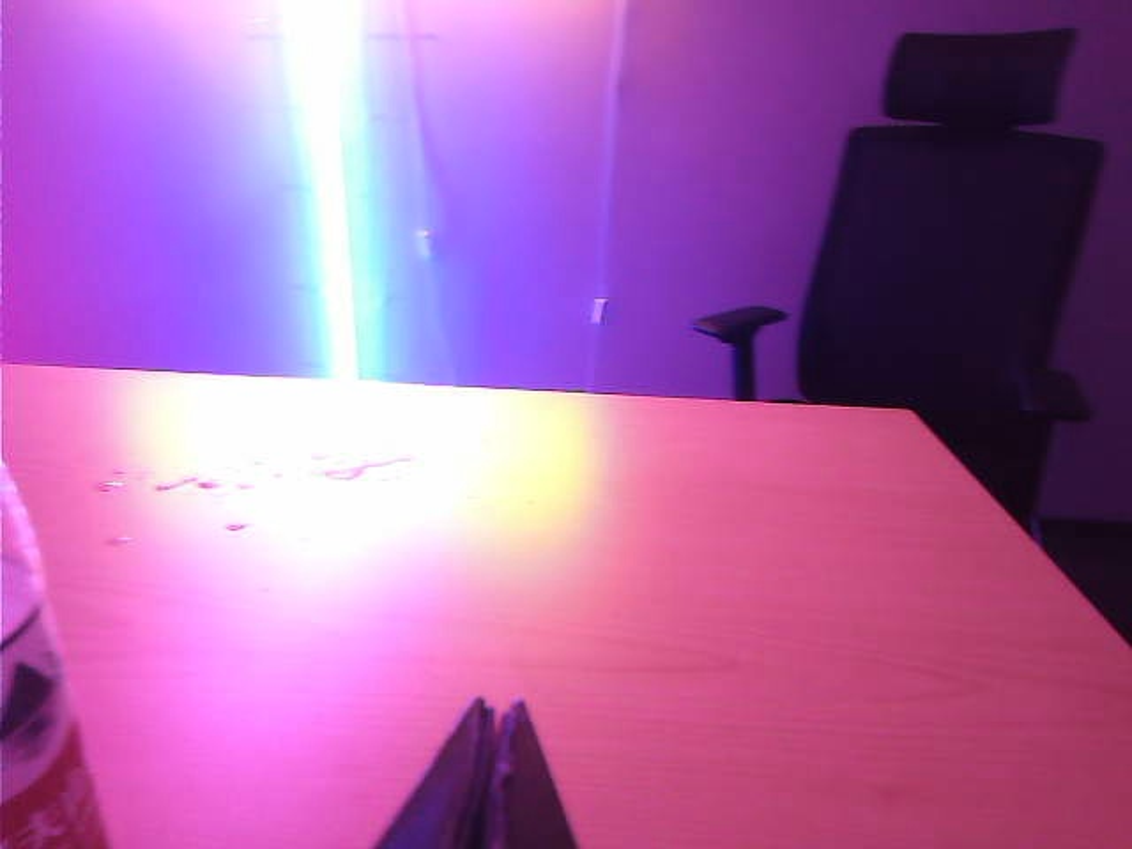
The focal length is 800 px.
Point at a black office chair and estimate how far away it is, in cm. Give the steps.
Position in the image: (954, 248)
Opposite edges: (818, 265), (1069, 278)
Size in pixels = √((1069 - 818)² + (278 - 265)²) = 251 px
Physical size ≈ 42.0 cm
Depth = focal length × physical size / size in pixels = 800 × 42.0 / 251 = 133.9 cm
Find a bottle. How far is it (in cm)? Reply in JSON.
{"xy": [36, 708], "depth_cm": 19.9}
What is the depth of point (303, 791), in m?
0.312
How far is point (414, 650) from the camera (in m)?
0.392
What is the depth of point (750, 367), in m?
1.565
